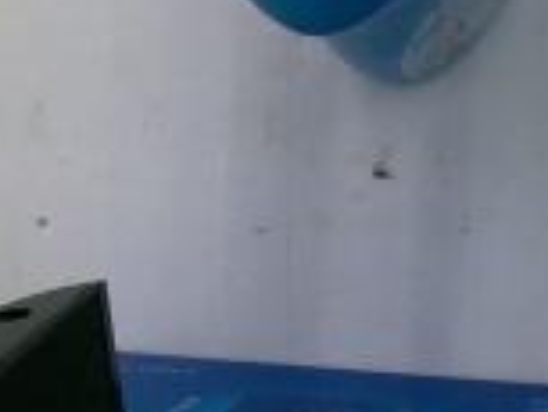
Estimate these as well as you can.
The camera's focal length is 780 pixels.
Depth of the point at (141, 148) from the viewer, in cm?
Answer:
35.4 cm
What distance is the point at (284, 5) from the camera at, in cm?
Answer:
17.8 cm
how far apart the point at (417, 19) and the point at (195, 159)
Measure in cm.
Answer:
16.1 cm
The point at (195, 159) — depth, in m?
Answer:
0.347 m
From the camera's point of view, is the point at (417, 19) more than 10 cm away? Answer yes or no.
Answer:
yes
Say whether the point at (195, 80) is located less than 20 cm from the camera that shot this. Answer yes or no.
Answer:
no
